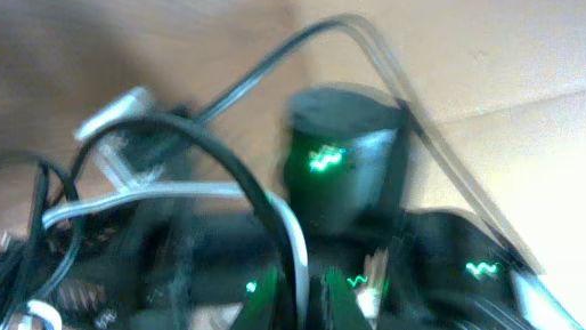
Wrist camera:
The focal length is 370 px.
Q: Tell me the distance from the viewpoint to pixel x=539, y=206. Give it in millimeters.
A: About 773 mm.
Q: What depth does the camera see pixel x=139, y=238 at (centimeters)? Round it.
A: About 19 cm.
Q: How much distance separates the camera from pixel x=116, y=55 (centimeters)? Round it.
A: About 40 cm.
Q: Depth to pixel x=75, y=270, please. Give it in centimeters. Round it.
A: About 18 cm.
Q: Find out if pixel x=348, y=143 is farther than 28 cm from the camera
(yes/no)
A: No.
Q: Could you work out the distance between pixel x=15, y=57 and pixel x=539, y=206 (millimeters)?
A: About 906 mm.
